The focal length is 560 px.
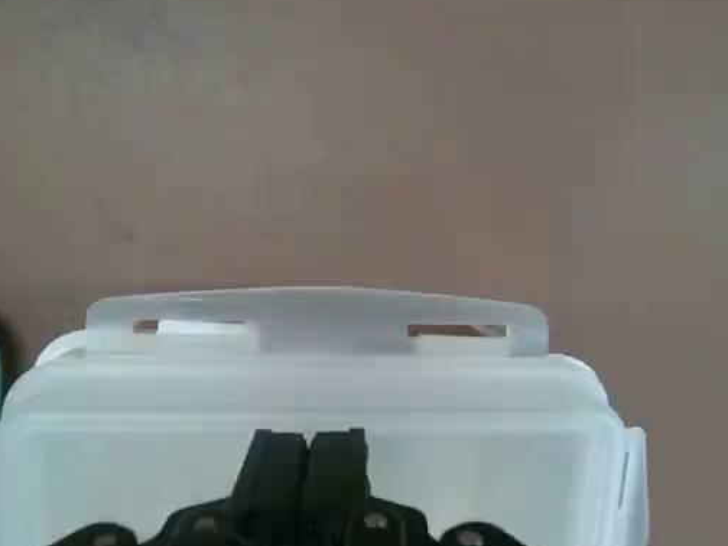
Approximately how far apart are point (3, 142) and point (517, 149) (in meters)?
0.269

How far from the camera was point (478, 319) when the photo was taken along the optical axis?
12.30 inches

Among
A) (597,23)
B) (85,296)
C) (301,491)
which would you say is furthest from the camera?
(597,23)

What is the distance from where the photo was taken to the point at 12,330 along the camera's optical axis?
11.25 inches

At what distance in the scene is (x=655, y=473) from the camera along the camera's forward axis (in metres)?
0.353

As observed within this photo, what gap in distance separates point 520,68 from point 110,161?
0.223 metres

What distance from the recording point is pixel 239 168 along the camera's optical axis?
0.293 m

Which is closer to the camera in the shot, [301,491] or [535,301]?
[301,491]

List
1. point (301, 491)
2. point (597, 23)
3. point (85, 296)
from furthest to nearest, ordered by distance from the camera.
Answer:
point (597, 23) → point (85, 296) → point (301, 491)

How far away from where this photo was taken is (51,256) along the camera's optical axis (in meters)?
0.284

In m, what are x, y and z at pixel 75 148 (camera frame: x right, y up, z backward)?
(-0.147, 0.064, -0.280)

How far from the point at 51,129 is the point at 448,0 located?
21.6 cm

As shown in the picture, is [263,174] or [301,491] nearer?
[301,491]

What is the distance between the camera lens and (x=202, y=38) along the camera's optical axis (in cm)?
28.3

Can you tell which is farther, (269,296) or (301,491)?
(269,296)

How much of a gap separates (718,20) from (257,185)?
0.899 feet

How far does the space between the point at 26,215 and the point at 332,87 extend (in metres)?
0.172

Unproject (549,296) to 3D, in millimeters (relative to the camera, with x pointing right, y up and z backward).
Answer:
(107, -14, -327)

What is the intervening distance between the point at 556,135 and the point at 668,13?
91mm

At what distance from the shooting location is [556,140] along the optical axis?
1.037 ft

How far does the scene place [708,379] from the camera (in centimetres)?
34.9

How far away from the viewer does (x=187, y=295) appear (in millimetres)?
291

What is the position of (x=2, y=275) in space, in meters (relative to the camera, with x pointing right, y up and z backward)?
(-0.188, -0.001, -0.282)
